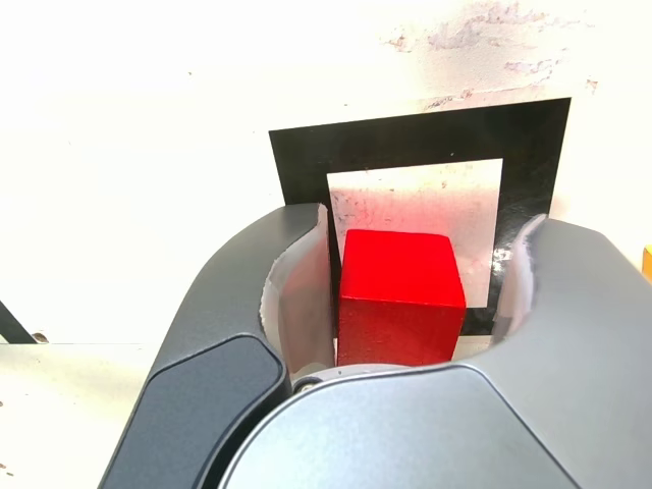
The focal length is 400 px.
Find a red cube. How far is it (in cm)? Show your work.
Location: (401, 294)
Endpoints: (340, 297), (464, 302)
Size in the image = √((464 - 340)² + (302 - 297)²) = 124 px
Actual size ≈ 3.9 cm
Distance from the camera = focal length × actual size / size in the image = 400 × 3.9 / 124 = 12.6 cm
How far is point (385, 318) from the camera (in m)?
0.13
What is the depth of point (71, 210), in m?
0.17
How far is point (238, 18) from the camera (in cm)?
12.0
